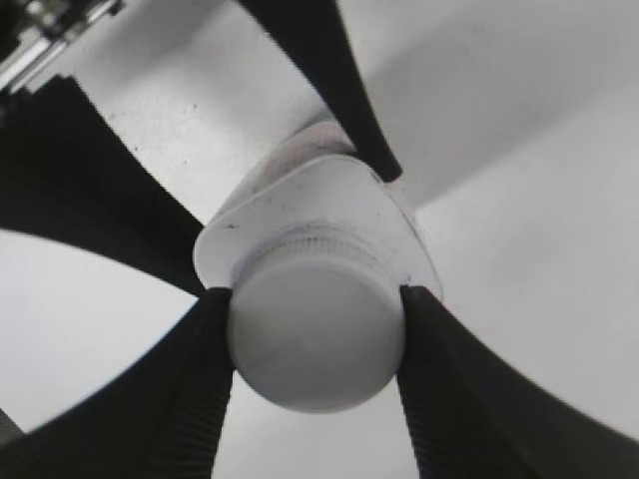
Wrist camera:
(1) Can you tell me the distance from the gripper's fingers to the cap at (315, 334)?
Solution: 0.022 metres
